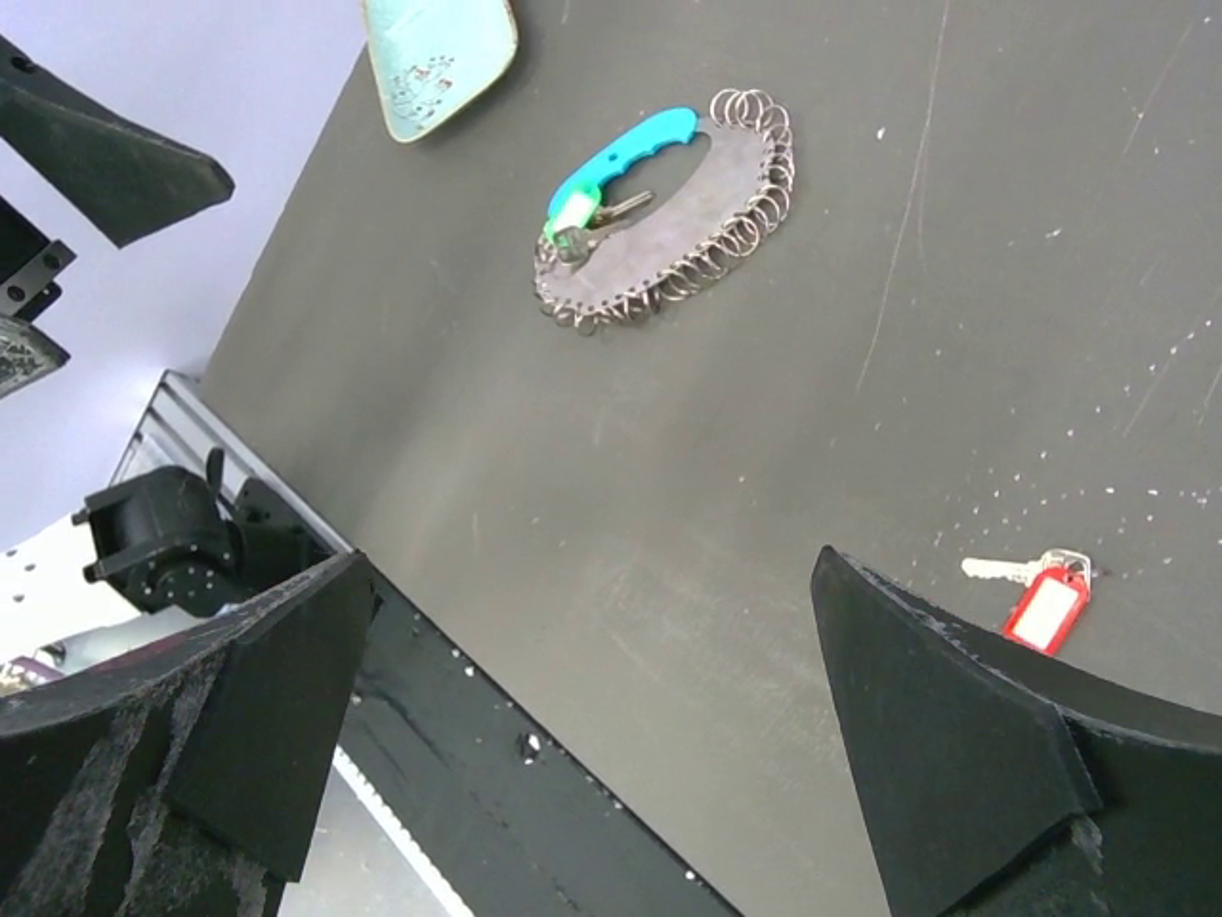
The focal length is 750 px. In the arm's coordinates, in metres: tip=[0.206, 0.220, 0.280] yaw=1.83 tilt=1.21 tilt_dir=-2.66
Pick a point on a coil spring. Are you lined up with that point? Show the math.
Coil spring: pixel (749, 109)
Spot straight below the gripper: (865, 634)
Offset right in the image ≈ -0.041 m
Offset up in the image ≈ 0.321 m
Image right, in the arm's axes = (cos(yaw), sin(yaw)) = (cos(1.83), sin(1.83)) = (-0.256, 0.967)
Image up, in the arm's axes = (-sin(yaw), cos(yaw)) = (-0.967, -0.256)
Move = offset right * image right + offset up * image up = -0.041 * (-0.256, 0.967) + 0.321 * (-0.967, -0.256) = (-0.300, -0.122) m
Goal = tip + move = (0.206, 0.220) + (-0.300, -0.122) = (-0.094, 0.098) m
Length of the move = sqrt((-0.300)^2 + (-0.122)^2) = 0.324 m
Lined up (within 0.02 m)? 0.324 >= 0.02, so no
